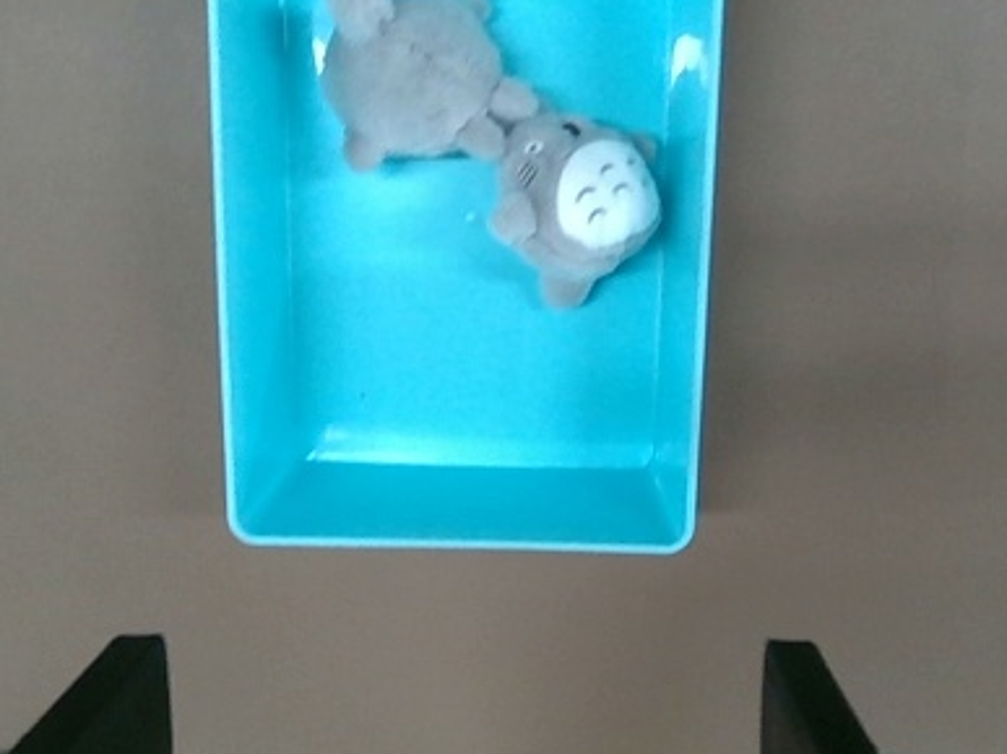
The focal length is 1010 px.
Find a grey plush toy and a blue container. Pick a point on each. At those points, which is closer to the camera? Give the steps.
Grey plush toy: pixel (412, 66), depth ~ 51.3 cm
Blue container: pixel (412, 404), depth ~ 61.7 cm
Compare the depths: 51.3 < 61.7
Answer: grey plush toy
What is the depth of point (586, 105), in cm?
58.4
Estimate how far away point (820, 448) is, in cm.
61.9
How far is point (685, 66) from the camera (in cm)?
54.7
